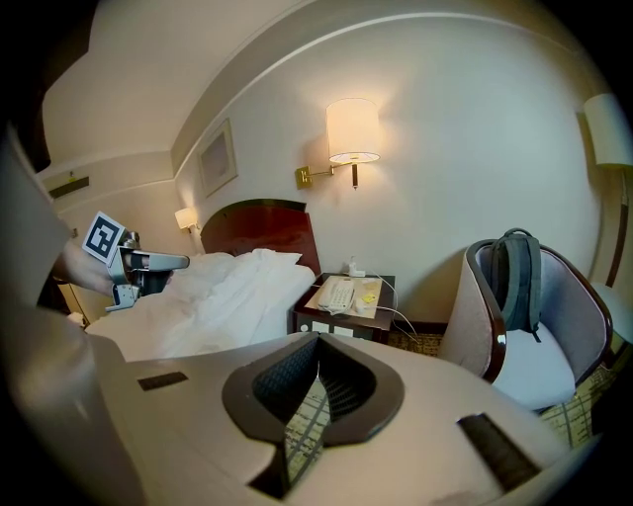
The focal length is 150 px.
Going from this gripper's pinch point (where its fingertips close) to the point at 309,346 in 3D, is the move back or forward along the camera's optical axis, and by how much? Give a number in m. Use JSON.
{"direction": "back", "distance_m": 0.019}

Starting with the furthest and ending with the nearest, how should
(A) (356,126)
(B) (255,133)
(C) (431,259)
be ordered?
(B) (255,133)
(C) (431,259)
(A) (356,126)

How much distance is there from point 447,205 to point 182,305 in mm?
1603

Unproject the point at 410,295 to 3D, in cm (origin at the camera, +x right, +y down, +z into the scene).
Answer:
(63.1, 26.3, 87.4)

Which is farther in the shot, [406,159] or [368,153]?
[406,159]

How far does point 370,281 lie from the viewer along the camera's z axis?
0.871m

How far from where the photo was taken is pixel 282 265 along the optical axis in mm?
1011

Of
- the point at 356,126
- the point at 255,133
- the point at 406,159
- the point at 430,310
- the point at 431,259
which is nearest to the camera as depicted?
the point at 356,126

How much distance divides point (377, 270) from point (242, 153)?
144.3 cm

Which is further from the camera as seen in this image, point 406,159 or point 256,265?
point 256,265

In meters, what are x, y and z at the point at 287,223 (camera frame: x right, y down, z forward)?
(-0.214, -0.247, 1.113)

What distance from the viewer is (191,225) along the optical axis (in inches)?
80.51

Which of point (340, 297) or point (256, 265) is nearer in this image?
point (340, 297)

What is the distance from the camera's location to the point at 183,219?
6.075 feet

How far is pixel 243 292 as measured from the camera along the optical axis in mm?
712

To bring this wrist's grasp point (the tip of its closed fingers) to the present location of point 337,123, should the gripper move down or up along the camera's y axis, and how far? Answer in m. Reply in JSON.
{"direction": "up", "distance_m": 0.634}

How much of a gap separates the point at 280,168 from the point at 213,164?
1036 mm

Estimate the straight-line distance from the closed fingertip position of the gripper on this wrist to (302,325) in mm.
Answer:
694

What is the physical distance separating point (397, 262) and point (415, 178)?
1.599 feet

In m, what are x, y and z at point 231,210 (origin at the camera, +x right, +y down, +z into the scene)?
(-0.861, -0.468, 1.395)

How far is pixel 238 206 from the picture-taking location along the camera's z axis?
1314mm

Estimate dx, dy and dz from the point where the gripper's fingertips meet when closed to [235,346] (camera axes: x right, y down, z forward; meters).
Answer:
(-0.306, 0.303, 0.391)

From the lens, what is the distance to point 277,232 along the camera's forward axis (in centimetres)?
119.3

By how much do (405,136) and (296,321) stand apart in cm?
111.8

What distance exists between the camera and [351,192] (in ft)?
2.701

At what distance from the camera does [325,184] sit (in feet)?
2.874

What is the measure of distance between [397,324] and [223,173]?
2114 millimetres
